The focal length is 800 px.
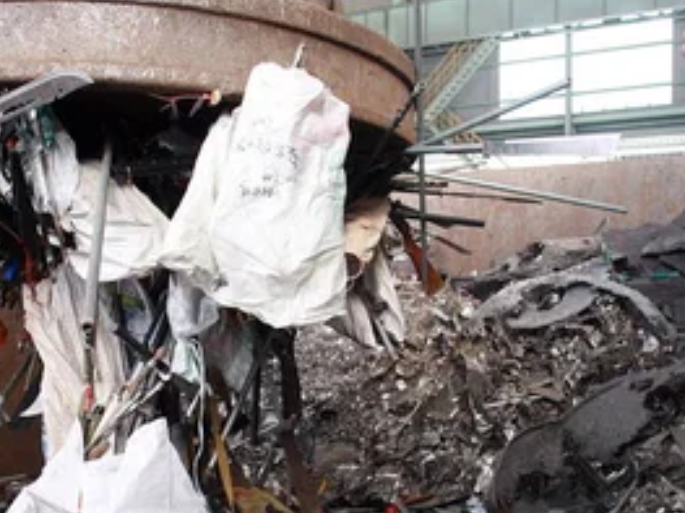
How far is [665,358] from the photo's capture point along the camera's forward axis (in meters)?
5.70

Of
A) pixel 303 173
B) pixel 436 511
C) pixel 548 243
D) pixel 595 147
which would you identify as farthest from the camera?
pixel 548 243

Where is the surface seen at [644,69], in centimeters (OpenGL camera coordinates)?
(537, 328, -1476)

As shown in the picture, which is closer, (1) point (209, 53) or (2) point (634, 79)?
(1) point (209, 53)

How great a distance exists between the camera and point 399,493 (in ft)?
16.7

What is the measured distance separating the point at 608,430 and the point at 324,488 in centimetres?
184

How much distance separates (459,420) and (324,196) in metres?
3.93

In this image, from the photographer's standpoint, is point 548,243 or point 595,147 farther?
point 548,243

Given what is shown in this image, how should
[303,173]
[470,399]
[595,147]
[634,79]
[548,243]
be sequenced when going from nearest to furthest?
[303,173] → [595,147] → [470,399] → [548,243] → [634,79]

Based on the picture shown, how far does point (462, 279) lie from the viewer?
8.09 metres

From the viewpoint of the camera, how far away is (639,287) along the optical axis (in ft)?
21.6

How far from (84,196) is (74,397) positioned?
2.46 feet

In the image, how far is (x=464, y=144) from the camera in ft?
9.45

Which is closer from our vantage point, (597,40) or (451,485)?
(451,485)

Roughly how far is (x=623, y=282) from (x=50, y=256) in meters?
5.15

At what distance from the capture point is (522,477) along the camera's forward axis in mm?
4674

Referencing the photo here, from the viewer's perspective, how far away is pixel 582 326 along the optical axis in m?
6.13

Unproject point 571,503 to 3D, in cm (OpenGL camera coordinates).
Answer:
(132, -143, -450)

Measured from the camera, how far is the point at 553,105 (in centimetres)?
1522

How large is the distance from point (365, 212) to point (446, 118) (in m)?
13.0

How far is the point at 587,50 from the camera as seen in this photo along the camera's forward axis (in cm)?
1508

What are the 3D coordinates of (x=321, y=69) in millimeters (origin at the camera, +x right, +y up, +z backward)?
(-69, 594, -2647)

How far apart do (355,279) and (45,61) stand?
3.94ft
